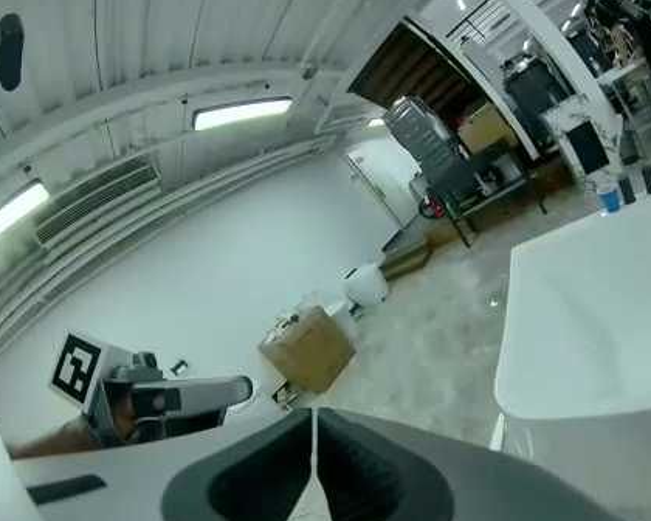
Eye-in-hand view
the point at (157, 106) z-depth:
155.5 centimetres
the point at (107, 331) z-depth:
178.8 centimetres
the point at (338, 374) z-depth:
205.0 centimetres
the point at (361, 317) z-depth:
302.0 centimetres
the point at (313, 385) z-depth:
190.8 centimetres
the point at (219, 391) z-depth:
17.6 centimetres
